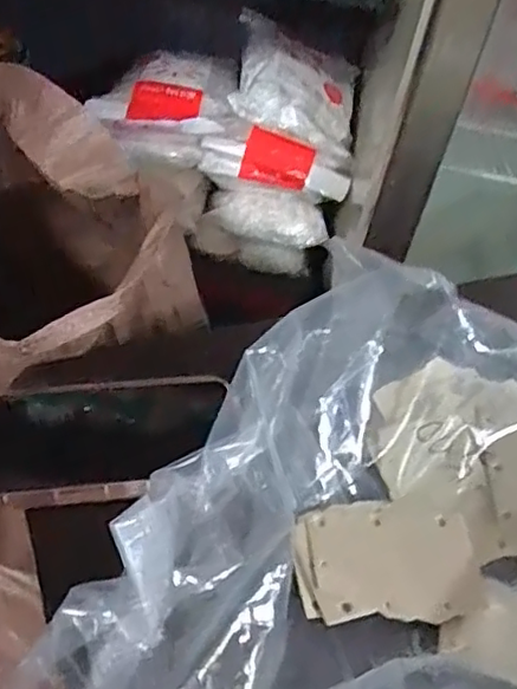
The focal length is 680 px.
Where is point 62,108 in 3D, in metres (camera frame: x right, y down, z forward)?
(-0.209, -0.251, 0.690)

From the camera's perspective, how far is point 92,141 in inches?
26.80

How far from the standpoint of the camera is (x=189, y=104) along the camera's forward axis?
32.98 inches

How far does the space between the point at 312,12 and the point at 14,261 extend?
0.47 meters

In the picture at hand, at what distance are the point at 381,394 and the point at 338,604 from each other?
6.38 inches

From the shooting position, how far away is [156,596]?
0.30m

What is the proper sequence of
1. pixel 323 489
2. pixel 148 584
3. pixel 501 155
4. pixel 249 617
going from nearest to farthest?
pixel 148 584, pixel 249 617, pixel 323 489, pixel 501 155

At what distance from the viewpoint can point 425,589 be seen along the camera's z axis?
367 mm

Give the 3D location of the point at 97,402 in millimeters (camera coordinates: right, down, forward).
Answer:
(-106, 37, 444)

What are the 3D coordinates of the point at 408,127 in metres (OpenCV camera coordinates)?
(0.133, -0.195, 0.606)

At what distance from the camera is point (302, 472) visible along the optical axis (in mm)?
407

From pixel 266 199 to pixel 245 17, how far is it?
30.5 cm

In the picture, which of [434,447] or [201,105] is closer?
[434,447]

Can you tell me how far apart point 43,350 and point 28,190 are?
0.42 meters

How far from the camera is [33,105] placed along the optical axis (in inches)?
27.01

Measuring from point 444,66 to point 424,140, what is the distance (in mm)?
66

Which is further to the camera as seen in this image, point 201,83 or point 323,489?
point 201,83

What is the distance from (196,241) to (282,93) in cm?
24.5

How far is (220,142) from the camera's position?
0.86m

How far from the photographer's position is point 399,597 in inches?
14.27

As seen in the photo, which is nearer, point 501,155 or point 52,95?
point 52,95

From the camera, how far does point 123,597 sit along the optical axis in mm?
297

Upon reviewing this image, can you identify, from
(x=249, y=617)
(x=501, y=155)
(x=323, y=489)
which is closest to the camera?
(x=249, y=617)
